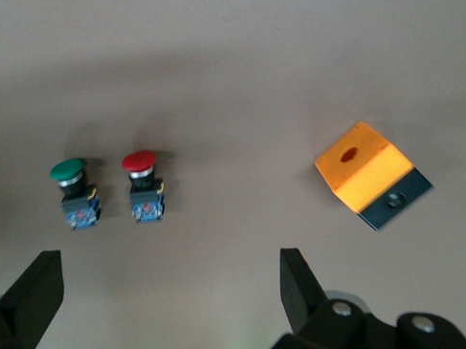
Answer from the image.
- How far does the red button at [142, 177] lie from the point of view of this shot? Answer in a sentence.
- The red button at [142, 177] appears at a camera distance of 16.2 inches.
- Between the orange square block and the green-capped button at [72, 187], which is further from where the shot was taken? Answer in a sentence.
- From the camera's viewpoint, the farther of the green-capped button at [72, 187] and the orange square block is the green-capped button.
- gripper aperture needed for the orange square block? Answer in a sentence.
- Side to side, the width of the orange square block is about 3.7 inches.
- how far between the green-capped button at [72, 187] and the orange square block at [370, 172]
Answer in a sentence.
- A string stretched from the green-capped button at [72, 187] to the orange square block would measure 12.5 inches.
